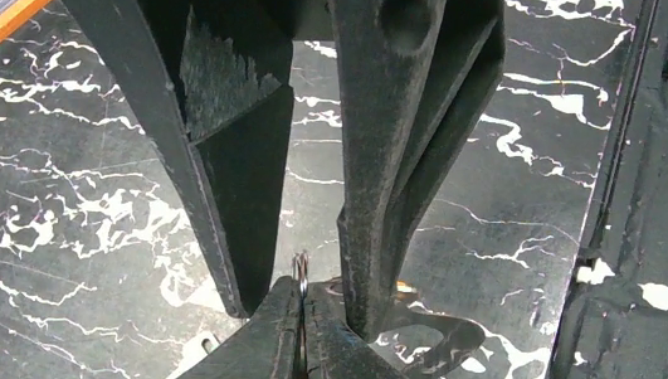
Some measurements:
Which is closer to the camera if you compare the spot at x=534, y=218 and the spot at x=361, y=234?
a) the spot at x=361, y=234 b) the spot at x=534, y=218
a

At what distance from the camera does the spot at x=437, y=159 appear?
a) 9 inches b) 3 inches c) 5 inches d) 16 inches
c

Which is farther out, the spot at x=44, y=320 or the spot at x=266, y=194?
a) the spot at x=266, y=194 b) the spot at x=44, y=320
b

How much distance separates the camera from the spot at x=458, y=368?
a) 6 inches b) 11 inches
b

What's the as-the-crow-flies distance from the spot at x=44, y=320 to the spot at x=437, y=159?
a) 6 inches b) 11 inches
b

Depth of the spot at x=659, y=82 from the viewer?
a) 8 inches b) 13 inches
b

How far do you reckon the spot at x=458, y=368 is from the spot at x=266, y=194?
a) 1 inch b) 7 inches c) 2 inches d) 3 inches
b

